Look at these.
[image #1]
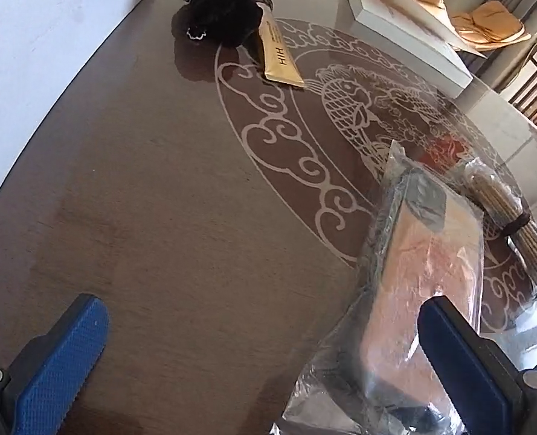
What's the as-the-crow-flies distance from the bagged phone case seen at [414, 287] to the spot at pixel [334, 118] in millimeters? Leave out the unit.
131
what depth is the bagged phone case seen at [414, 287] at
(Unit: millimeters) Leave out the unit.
172
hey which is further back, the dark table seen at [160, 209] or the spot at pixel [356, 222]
spot at pixel [356, 222]
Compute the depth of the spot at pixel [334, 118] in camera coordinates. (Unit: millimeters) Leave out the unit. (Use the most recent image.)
249
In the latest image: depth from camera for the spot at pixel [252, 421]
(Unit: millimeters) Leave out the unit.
117
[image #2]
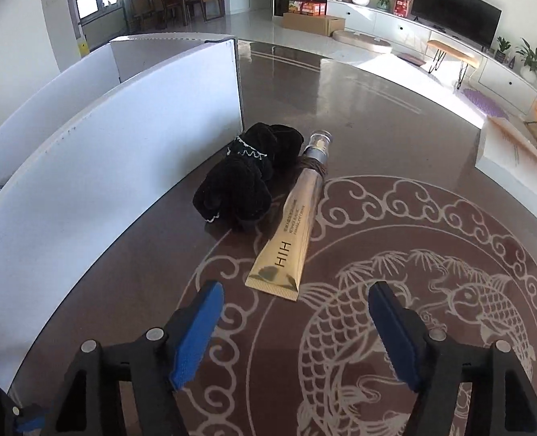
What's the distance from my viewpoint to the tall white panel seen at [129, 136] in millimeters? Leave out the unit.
142
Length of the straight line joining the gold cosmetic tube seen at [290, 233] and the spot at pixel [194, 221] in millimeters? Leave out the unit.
74
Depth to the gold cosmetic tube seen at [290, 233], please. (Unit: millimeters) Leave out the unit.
161
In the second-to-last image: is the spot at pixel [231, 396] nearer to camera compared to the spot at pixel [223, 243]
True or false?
true
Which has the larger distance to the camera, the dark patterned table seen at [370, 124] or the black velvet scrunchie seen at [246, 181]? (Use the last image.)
dark patterned table
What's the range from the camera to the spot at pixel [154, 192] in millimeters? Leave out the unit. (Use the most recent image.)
189
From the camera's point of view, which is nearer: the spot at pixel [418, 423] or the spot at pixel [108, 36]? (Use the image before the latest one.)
spot at pixel [418, 423]
